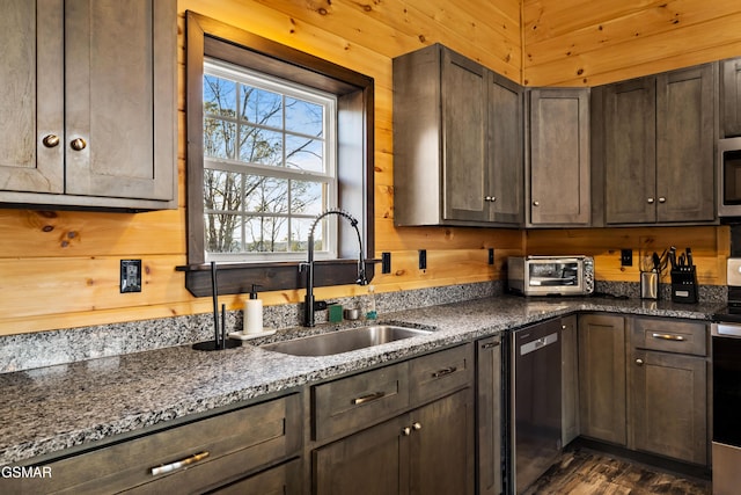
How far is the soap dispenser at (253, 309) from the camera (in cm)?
190.1
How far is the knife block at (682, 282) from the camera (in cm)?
300.2
